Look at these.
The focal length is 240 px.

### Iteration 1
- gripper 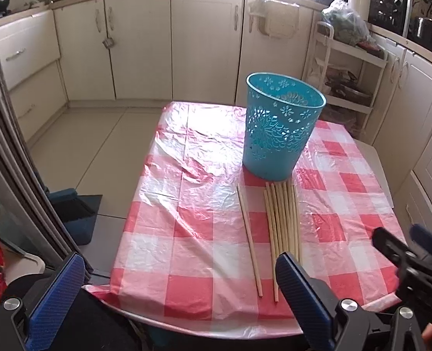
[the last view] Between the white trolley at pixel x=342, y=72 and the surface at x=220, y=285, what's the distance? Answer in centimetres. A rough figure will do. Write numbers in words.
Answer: One hundred thirty-one centimetres
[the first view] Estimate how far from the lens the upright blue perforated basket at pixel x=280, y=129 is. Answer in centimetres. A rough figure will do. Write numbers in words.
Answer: Thirty-four centimetres

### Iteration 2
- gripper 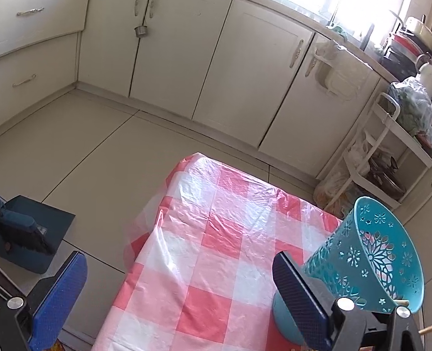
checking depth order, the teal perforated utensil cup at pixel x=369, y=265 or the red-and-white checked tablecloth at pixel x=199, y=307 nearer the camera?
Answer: The teal perforated utensil cup
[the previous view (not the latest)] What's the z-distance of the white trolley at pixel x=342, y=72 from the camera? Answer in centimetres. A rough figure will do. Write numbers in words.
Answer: One hundred ten centimetres
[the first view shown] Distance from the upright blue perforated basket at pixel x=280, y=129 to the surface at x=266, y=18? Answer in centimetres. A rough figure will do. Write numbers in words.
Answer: Eighty-nine centimetres

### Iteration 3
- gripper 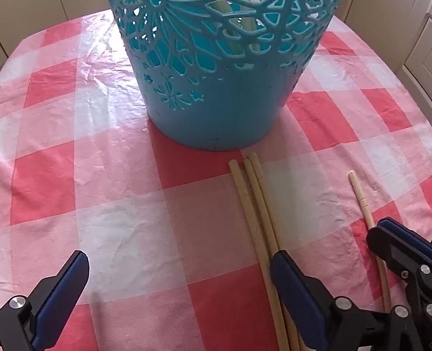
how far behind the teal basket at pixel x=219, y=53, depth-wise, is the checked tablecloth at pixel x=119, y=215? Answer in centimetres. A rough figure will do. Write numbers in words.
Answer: Five centimetres

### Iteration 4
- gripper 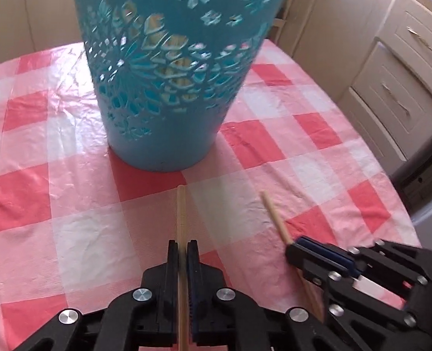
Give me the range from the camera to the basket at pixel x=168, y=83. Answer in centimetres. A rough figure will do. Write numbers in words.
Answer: Eleven centimetres
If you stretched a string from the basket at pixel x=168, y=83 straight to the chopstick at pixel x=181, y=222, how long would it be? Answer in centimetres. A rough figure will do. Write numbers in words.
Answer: Ten centimetres
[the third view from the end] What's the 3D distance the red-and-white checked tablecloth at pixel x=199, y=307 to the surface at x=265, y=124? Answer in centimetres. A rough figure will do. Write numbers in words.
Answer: One hundred two centimetres

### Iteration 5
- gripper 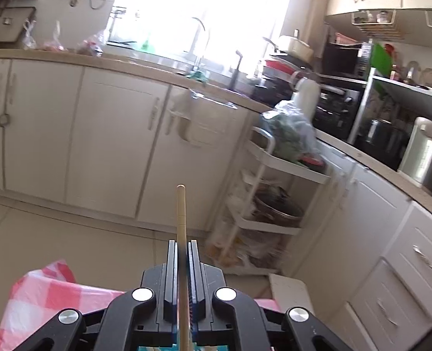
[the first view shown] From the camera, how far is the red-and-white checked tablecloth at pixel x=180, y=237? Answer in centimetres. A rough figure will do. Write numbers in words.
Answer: Thirty-one centimetres
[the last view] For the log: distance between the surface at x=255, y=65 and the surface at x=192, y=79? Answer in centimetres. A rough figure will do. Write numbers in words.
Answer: Eighty centimetres
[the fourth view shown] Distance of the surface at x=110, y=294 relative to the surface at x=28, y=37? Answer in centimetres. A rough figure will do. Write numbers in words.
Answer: One hundred fifteen centimetres
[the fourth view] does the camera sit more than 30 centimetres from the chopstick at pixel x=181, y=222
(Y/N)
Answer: N
